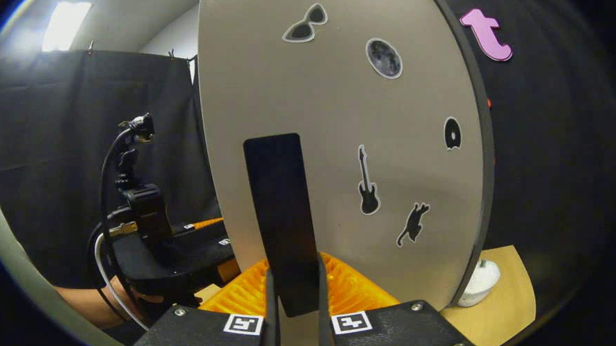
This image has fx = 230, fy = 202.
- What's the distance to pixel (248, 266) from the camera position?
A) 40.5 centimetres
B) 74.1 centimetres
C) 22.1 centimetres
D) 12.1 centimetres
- D
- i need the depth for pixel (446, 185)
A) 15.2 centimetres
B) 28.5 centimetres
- A
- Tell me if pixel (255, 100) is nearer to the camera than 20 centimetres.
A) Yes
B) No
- A
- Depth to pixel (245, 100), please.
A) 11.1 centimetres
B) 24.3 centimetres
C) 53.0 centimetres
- A
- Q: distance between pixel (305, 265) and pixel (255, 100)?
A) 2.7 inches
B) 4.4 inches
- B
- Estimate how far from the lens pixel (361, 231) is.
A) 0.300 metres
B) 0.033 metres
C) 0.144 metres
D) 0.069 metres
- C
